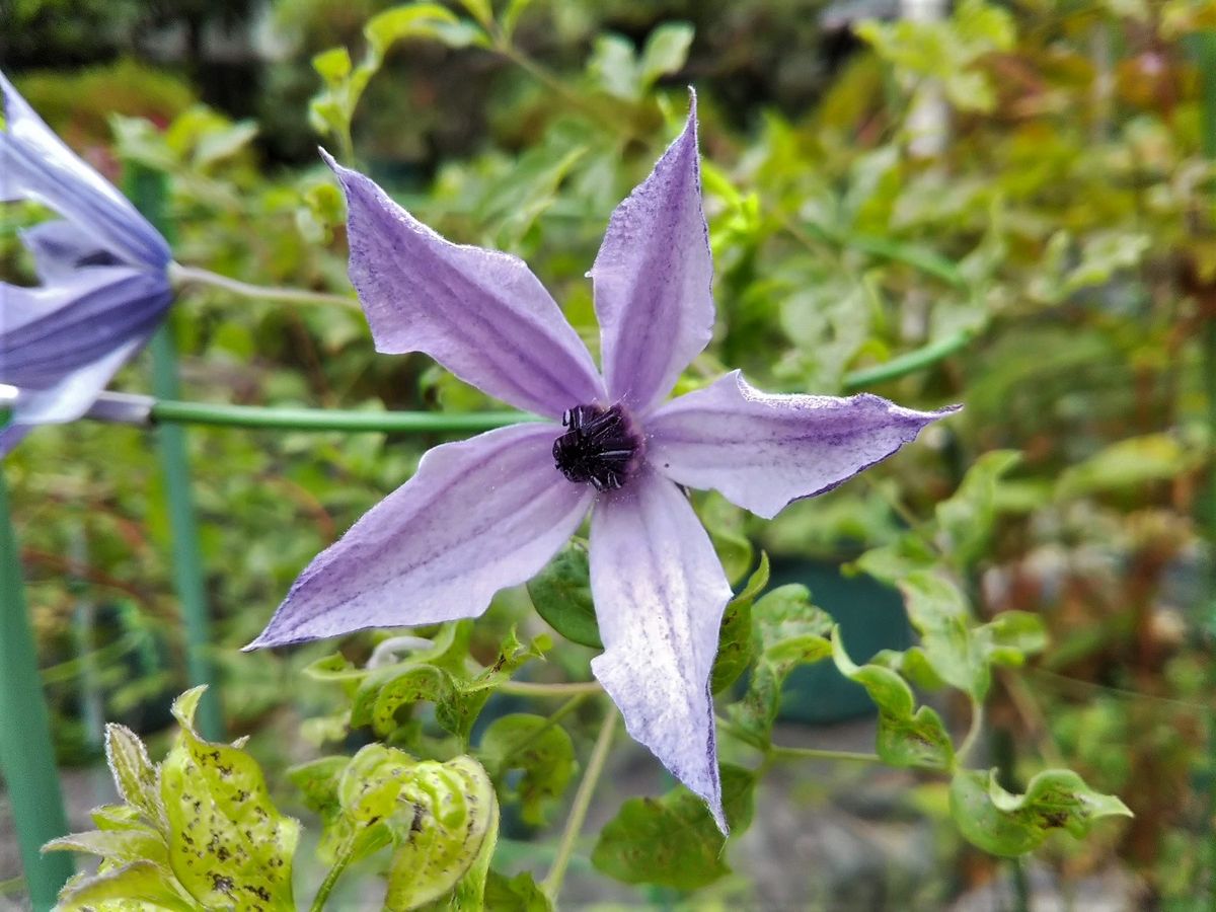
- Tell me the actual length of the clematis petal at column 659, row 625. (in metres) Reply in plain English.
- The object referred to as the clematis petal at column 659, row 625 is roughly 0.046 m long.
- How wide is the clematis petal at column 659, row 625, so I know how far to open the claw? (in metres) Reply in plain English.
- Width-wise, the clematis petal at column 659, row 625 comes in at 0.015 m.
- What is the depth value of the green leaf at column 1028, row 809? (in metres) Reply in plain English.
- The distance between the lens and the green leaf at column 1028, row 809 is 0.186 m.
